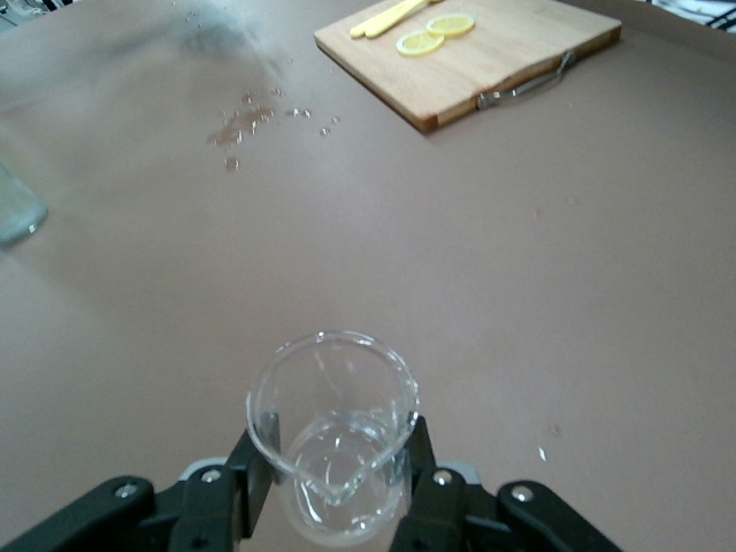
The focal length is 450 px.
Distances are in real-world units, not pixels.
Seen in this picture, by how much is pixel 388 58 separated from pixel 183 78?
0.37 metres

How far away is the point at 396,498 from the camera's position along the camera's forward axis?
151 millimetres

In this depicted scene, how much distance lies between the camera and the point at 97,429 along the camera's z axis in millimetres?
313

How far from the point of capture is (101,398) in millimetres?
329

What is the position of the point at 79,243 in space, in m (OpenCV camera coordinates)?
(-0.314, -0.037, 0.475)

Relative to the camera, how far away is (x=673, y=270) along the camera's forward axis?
0.913 ft

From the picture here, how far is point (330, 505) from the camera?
0.504 feet

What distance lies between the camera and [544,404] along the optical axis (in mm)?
246

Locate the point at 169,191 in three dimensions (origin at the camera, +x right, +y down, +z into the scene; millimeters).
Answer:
(-226, -97, 497)

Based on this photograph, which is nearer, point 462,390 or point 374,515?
point 374,515

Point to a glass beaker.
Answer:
(332, 442)

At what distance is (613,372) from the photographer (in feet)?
0.81

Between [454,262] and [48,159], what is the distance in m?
0.64

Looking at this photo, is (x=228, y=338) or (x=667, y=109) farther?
(x=667, y=109)

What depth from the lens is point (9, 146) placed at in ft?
2.33

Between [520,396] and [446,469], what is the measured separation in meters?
0.15

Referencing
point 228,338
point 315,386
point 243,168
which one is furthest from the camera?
point 243,168

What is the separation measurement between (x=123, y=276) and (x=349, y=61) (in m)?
0.36
